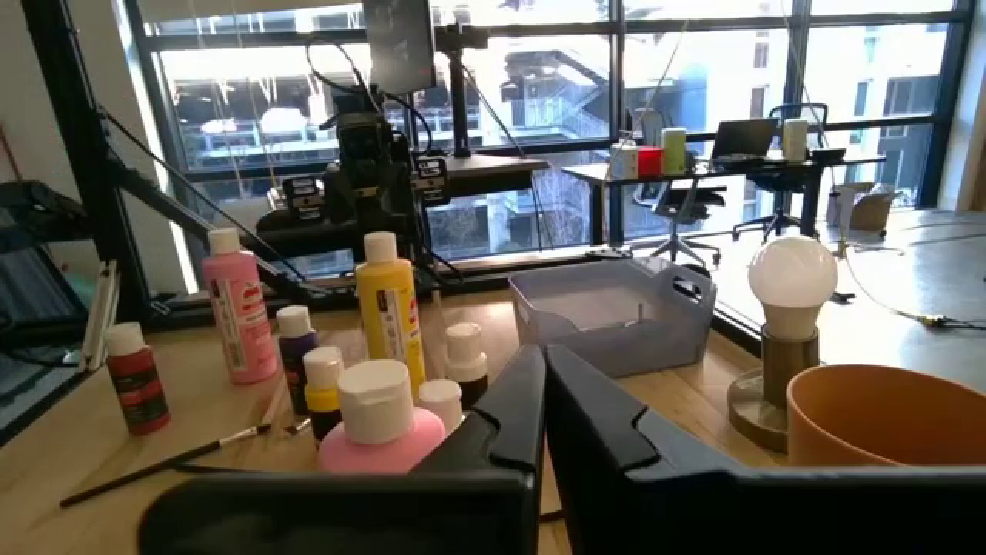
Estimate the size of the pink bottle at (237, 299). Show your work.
True size ~ 16.5 cm
Edge pixels: (221, 230), (256, 381)
Size in pixels = sqrt((256 - 221)**2 + (381 - 230)**2) = 155 px
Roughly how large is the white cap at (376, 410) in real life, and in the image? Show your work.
True size ~ 3.1 cm
Edge pixels: (370, 360), (381, 443)
Size in pixels = sqrt((381 - 370)**2 + (443 - 360)**2) = 84 px
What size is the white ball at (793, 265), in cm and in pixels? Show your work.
True size ~ 5.2 cm
Edge pixels: (793, 236), (793, 307)
Size in pixels = 307 - 236 = 71 px
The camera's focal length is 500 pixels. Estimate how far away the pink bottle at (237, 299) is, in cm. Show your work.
Depth = focal length * true size / size in pixels = 500 * 16.5 / 155 = 53.2 cm
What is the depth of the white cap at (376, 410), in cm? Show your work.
Depth = focal length * true size / size in pixels = 500 * 3.1 / 84 = 18.5 cm
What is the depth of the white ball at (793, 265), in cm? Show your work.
Depth = focal length * true size / size in pixels = 500 * 5.2 / 71 = 36.6 cm
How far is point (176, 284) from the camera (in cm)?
331.8
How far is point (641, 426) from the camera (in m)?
0.070
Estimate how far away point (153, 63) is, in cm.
318.5
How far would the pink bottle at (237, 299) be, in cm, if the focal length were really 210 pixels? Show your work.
Depth = focal length * true size / size in pixels = 210 * 16.5 / 155 = 22.4 cm
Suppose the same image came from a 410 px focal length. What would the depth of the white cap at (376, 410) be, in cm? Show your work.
Depth = focal length * true size / size in pixels = 410 * 3.1 / 84 = 15.1 cm
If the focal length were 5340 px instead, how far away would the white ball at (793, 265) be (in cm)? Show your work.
Depth = focal length * true size / size in pixels = 5340 * 5.2 / 71 = 391.1 cm
